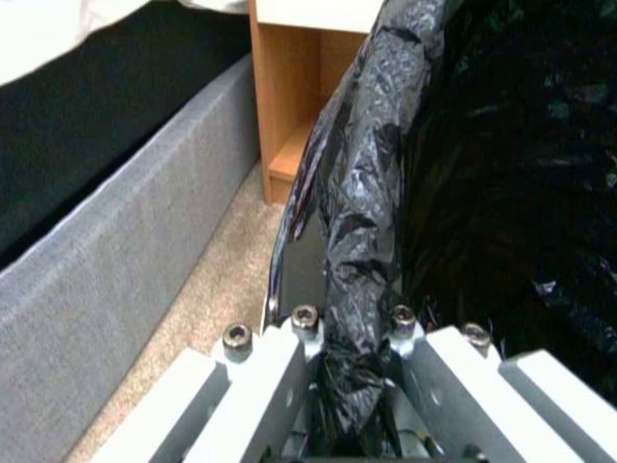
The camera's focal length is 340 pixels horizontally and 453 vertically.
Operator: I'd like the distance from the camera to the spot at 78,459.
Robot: Somewhere near 40.8 centimetres.
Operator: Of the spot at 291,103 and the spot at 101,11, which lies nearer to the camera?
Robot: The closer one is the spot at 101,11.
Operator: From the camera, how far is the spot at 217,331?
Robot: It's about 52.9 centimetres away.
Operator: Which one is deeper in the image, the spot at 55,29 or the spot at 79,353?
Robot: Farther: the spot at 79,353
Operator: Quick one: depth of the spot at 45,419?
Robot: Around 37.0 centimetres.
